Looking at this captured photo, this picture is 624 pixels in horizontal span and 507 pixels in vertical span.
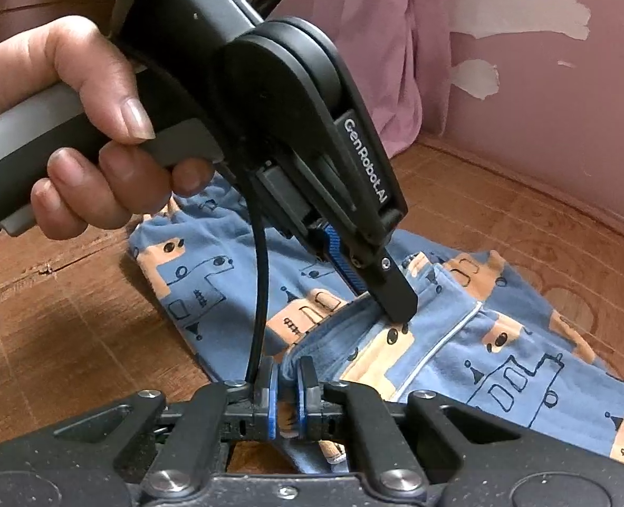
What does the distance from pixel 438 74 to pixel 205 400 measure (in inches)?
21.45

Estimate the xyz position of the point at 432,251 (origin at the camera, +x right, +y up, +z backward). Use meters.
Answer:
(0.094, 0.002, -0.296)

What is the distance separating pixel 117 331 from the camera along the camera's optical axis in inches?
8.61

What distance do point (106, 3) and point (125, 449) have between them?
1.376 metres

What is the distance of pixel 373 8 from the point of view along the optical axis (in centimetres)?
47.3

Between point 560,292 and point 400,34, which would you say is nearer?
point 560,292

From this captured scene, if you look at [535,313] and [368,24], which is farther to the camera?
[368,24]

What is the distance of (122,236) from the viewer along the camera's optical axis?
11.85 inches

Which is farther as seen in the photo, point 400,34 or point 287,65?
point 400,34

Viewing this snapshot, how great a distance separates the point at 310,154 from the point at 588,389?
0.695ft

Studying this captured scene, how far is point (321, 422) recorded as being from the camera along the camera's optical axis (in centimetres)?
9.1

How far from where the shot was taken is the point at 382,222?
135 millimetres

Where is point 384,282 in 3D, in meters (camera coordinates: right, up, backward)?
(0.032, -0.013, -0.172)

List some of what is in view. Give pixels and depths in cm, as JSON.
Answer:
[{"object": "pants", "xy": [519, 356], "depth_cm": 20.6}]

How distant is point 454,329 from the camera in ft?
0.703

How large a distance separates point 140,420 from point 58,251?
0.898 ft

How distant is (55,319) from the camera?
219 millimetres

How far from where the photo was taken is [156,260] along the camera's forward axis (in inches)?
10.50
